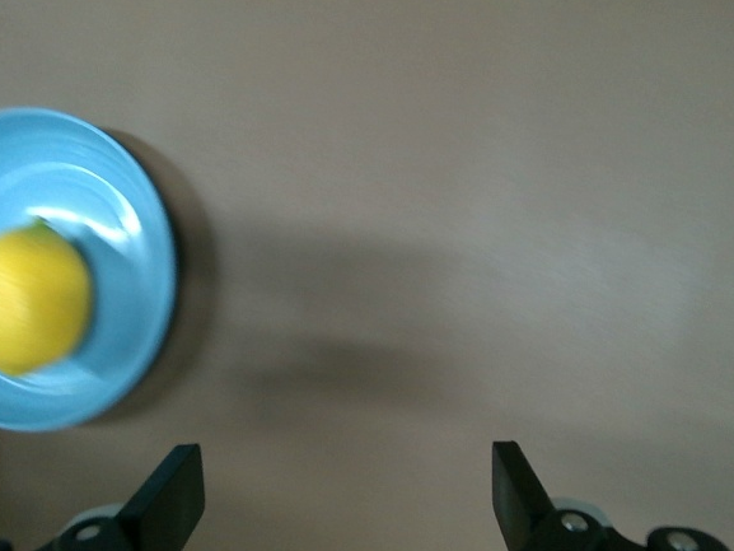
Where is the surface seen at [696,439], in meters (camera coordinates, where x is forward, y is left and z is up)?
(0.274, -0.188, -0.094)

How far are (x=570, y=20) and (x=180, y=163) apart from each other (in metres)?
0.26

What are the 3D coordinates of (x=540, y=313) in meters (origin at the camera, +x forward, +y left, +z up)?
(0.286, -0.102, -0.022)

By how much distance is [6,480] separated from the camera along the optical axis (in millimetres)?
344

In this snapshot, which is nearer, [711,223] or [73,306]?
[711,223]

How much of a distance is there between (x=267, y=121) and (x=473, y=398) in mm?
213

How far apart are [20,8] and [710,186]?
0.45 meters

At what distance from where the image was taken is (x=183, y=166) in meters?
0.32

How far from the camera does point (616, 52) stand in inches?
10.89

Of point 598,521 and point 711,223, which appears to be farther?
point 711,223

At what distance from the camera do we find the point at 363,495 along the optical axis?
0.30m

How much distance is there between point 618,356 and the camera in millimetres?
280

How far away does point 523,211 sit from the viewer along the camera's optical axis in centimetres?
28.7

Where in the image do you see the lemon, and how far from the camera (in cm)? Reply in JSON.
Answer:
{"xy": [22, 299], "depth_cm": 26.8}

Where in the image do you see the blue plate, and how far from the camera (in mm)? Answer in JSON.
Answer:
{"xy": [117, 248], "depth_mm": 320}

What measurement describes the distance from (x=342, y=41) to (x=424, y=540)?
31.0 centimetres

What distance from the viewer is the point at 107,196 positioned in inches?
12.60

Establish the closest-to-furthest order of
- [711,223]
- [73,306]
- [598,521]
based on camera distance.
[598,521] → [711,223] → [73,306]

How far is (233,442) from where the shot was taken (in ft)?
1.04
